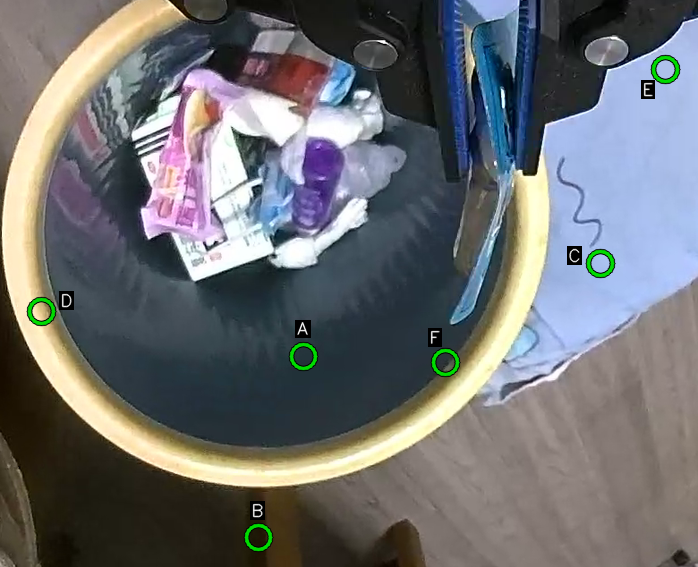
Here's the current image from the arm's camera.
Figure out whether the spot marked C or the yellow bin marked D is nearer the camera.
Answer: yellow bin marked D
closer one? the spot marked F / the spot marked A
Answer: spot marked F
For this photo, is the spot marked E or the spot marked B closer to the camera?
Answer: spot marked E
